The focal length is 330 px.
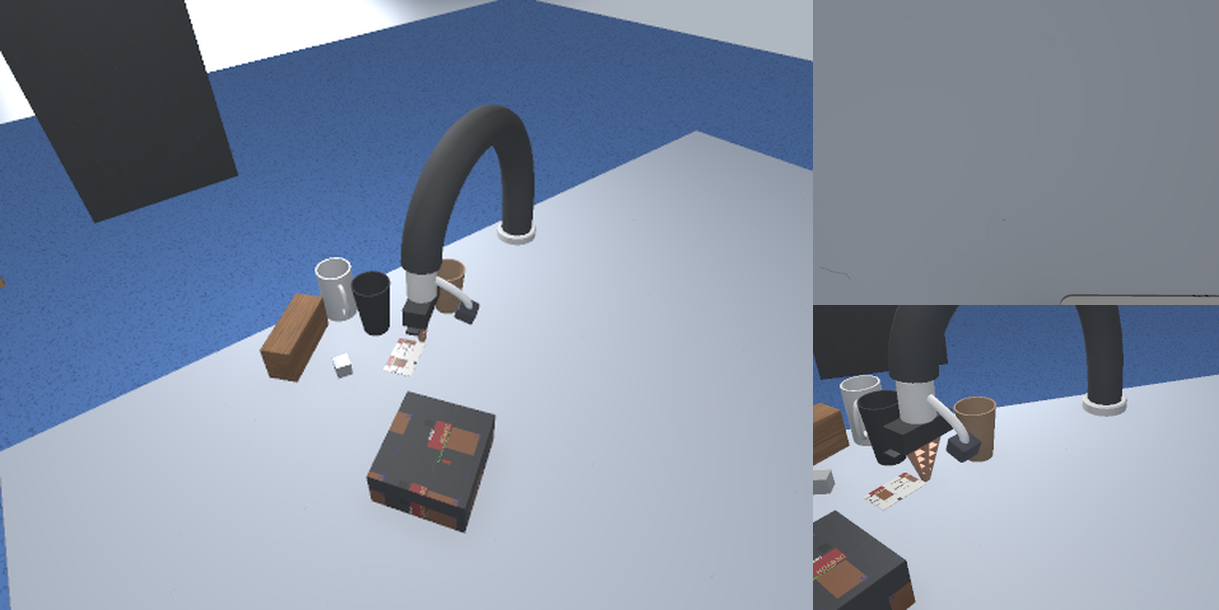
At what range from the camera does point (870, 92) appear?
2.88 inches

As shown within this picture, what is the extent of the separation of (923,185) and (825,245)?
0.032 metres

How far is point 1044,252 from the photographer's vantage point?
9.0cm

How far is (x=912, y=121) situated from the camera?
0.076 meters

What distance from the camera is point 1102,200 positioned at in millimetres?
85

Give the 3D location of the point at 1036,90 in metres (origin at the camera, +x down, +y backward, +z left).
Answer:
(-0.014, -0.075, -0.005)

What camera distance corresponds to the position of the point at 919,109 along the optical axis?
75 mm

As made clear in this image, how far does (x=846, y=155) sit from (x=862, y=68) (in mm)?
21

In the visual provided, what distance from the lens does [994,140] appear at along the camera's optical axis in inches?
3.08

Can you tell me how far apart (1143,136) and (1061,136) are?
0.065ft

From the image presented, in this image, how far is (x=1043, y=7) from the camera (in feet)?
0.226

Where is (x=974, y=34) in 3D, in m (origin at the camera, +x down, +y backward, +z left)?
(-0.025, -0.070, 0.009)

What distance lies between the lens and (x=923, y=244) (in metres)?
0.087

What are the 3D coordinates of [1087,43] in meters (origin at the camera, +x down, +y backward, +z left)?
(-0.024, -0.072, -0.016)

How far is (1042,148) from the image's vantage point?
0.080 m
